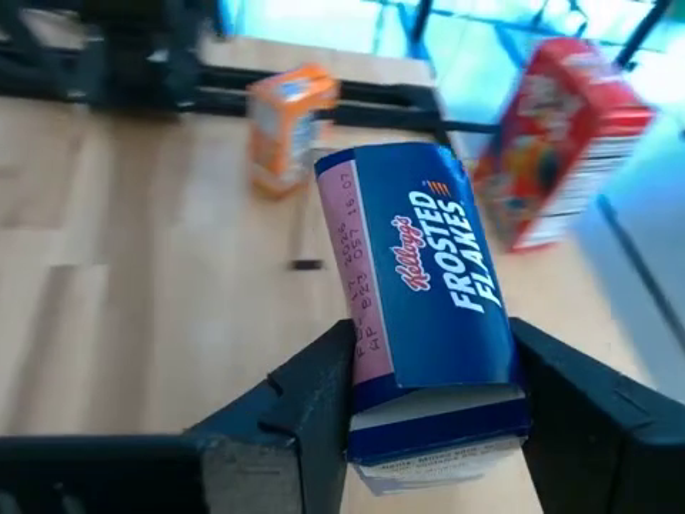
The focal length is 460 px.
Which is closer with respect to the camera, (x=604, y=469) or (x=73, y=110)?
(x=604, y=469)

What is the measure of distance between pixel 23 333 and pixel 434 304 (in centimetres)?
39.7

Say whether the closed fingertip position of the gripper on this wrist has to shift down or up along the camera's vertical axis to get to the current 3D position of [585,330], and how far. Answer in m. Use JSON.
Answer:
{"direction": "down", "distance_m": 0.029}

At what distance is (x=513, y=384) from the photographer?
0.271 ft

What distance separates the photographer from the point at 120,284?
1.382ft

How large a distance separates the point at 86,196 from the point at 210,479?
49.7 centimetres

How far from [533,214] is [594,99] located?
0.079 metres

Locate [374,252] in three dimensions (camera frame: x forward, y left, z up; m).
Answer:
(0.099, -0.007, 0.001)

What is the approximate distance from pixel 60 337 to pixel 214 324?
11.4 cm

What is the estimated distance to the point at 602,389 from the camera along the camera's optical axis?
0.066 meters

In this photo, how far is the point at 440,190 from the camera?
4.23 inches

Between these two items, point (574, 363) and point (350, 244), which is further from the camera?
point (350, 244)

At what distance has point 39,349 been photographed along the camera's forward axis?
378 mm

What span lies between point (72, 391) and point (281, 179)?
25.9cm

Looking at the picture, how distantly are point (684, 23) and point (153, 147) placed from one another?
4416 millimetres

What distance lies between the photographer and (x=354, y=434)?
0.087m

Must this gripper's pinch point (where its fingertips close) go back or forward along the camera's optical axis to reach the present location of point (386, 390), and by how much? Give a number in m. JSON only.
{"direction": "back", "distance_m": 0.024}

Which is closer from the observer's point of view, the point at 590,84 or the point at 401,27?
the point at 590,84

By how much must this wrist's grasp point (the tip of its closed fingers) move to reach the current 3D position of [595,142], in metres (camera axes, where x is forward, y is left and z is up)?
(0.130, -0.115, 0.081)

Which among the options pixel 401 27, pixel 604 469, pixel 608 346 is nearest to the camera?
pixel 604 469

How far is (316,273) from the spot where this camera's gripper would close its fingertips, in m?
0.359

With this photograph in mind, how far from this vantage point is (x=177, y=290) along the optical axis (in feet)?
1.403

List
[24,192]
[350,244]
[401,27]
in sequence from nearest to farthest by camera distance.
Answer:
[350,244], [24,192], [401,27]

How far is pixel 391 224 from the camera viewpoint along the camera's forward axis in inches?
4.04

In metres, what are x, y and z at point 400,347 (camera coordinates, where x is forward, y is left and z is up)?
(0.086, -0.011, -0.017)

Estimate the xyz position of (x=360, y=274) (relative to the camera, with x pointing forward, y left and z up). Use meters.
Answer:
(0.098, -0.004, -0.004)

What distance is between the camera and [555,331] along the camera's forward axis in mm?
283
